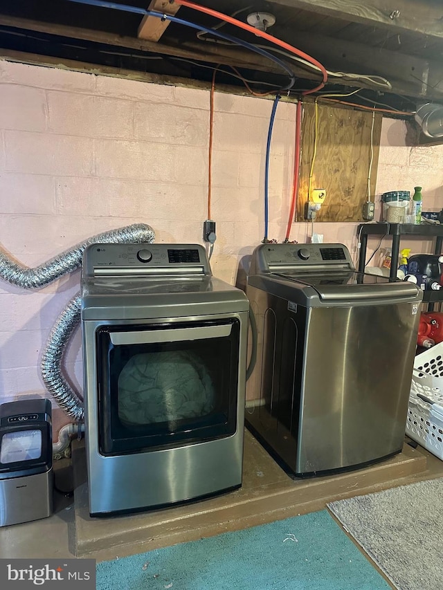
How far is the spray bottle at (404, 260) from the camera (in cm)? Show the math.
Edges: (407, 248), (404, 275)
True size ≈ 17.7 cm
Apparent size = sqrt((407 - 404)^2 + (275 - 248)^2) = 27 px
Focal length ≈ 400 px
Distance from the camera = focal length * true size / apparent size = 400 * 17.7 / 27 = 262.2 cm
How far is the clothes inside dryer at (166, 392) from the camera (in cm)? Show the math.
Edges: (117, 389), (214, 389)
True size ≈ 36.8 cm
Apparent size = 214 - 117 = 97 px
Distance from the camera = focal length * true size / apparent size = 400 * 36.8 / 97 = 151.8 cm
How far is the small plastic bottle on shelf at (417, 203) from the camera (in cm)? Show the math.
Edges: (417, 186), (417, 224)
True size ≈ 23.7 cm
Apparent size = 224 - 186 = 38 px
Distance from the camera = focal length * true size / apparent size = 400 * 23.7 / 38 = 249.5 cm
